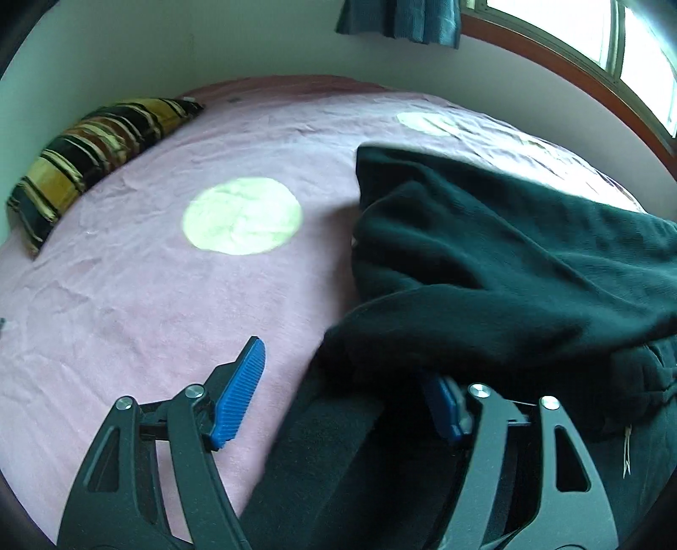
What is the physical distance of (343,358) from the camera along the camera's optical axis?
4.35 inches

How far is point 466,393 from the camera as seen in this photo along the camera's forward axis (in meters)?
0.07

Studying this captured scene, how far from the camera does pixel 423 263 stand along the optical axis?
0.12 metres

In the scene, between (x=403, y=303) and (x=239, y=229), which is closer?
(x=403, y=303)

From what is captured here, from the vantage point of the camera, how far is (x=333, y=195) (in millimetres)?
224

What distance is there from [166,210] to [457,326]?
24.8 cm

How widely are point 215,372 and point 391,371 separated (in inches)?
2.67

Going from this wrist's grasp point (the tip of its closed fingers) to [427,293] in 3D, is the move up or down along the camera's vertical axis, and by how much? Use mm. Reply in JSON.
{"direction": "up", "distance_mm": 28}

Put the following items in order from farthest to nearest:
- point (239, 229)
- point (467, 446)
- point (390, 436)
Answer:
point (239, 229) → point (390, 436) → point (467, 446)

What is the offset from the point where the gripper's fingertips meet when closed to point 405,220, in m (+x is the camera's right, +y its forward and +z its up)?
(0.040, 0.013, 0.067)

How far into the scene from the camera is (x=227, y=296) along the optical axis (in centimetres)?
14.9

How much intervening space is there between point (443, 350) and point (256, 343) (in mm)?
77

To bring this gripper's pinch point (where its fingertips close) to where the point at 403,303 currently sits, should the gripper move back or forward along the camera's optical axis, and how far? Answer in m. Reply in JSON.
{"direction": "back", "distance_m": 0.030}

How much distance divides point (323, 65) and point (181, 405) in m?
0.79

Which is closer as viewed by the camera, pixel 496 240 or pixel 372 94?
pixel 496 240

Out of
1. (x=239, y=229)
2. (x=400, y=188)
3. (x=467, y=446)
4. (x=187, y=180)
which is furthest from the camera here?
(x=187, y=180)

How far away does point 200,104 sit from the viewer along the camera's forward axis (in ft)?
1.28

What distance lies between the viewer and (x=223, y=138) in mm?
297

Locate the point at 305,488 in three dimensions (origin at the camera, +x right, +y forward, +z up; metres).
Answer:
(-0.012, 0.072, -0.078)

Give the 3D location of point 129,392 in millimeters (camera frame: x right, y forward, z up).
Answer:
(-117, 102, -66)

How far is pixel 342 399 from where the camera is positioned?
0.10 metres

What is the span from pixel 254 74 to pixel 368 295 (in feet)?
2.73

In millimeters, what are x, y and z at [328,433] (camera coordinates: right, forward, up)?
(-3, 90, -62)

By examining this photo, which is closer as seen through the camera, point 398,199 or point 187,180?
point 398,199

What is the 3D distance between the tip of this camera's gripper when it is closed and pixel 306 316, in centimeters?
2.6

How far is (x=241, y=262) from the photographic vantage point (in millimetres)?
167

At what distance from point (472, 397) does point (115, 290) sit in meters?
0.22
